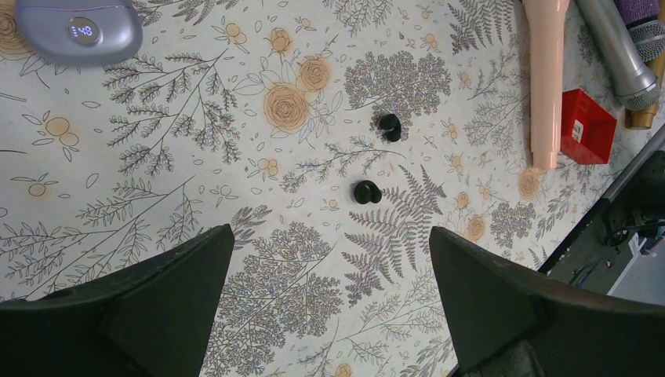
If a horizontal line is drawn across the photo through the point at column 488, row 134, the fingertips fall below it.
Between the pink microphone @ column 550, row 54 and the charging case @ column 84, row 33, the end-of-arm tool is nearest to the charging case.
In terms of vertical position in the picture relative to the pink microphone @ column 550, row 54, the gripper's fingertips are further down.
